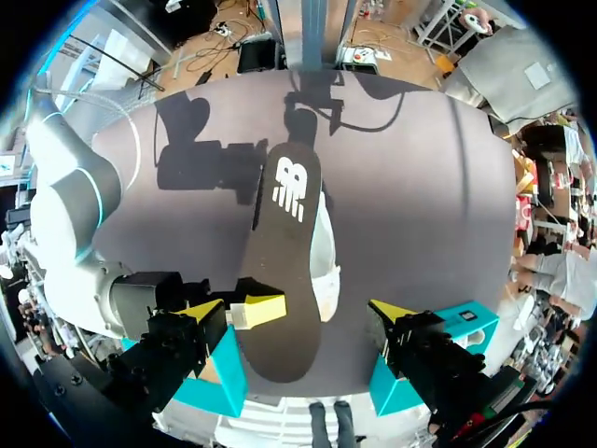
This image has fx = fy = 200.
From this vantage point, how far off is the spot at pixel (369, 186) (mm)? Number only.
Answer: 406
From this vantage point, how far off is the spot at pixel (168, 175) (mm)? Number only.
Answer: 420
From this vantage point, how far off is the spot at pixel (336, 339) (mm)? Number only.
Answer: 454
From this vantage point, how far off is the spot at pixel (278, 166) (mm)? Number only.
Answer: 181
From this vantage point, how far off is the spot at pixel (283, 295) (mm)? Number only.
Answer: 177
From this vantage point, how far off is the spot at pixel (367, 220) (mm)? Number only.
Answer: 415
